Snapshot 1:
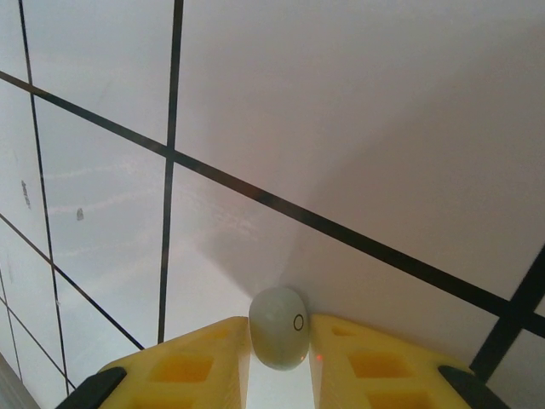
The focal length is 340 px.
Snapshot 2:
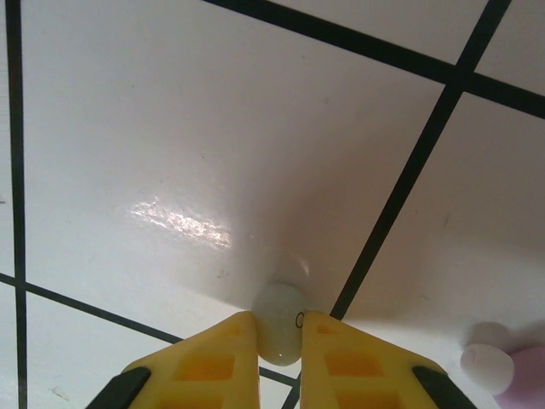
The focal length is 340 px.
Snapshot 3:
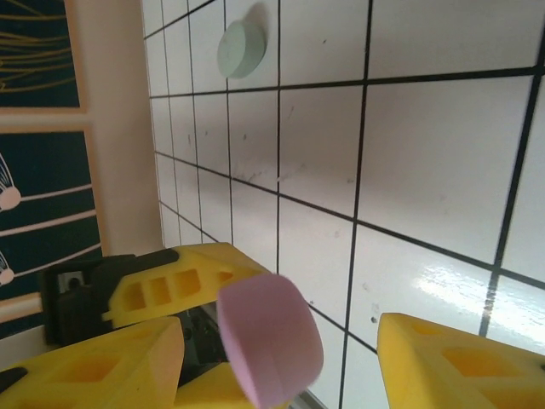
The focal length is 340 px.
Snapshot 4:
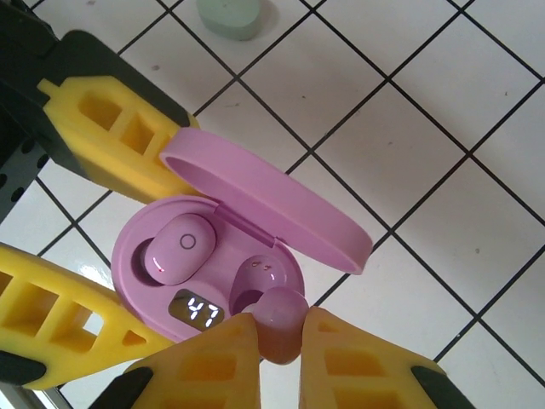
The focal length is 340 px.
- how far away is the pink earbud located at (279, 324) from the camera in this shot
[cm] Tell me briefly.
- 8.1 centimetres from the camera.
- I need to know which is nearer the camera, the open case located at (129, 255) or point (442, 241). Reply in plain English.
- The open case located at (129, 255), by the look of it.
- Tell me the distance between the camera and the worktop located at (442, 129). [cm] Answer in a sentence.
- It's 30.3 centimetres away.
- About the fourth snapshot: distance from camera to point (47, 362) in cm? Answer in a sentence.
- Its depth is about 8.1 centimetres.
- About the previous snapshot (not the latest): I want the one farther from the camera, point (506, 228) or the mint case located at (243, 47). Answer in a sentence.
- The mint case located at (243, 47) is further.
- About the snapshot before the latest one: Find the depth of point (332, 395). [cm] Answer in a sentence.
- The depth is 31.9 centimetres.
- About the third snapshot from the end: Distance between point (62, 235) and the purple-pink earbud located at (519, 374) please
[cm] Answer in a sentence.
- That's roughly 13.4 centimetres.
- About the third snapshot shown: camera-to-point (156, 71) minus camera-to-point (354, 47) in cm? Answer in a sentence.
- Point (156, 71) is 34.0 centimetres farther back.
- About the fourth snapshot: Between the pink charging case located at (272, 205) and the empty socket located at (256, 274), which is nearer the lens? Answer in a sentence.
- Pretty sure it's the pink charging case.
